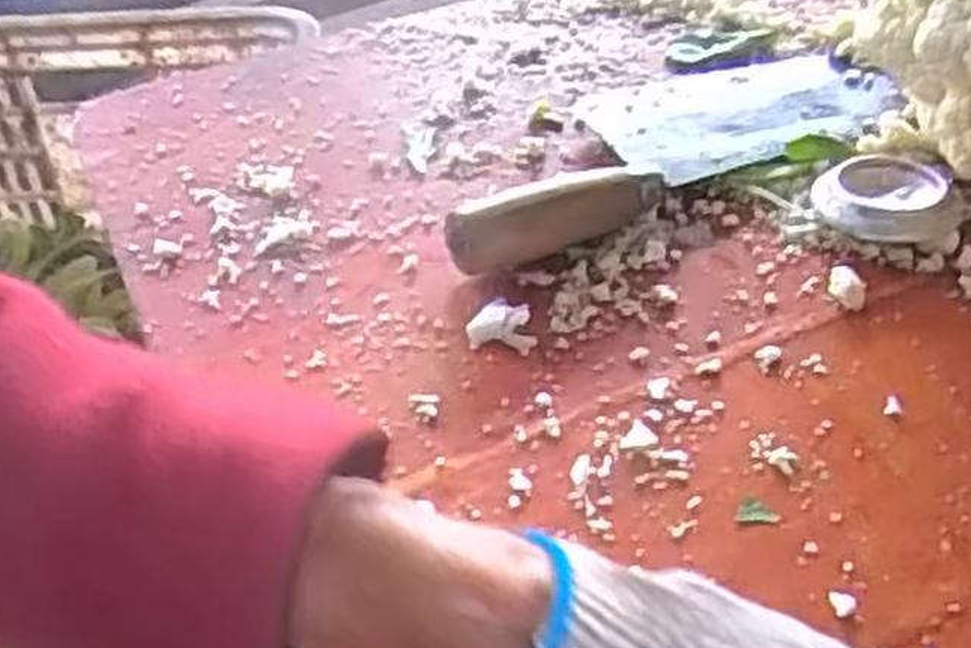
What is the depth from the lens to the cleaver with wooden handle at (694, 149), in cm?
54.0
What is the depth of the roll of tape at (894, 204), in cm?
50.9
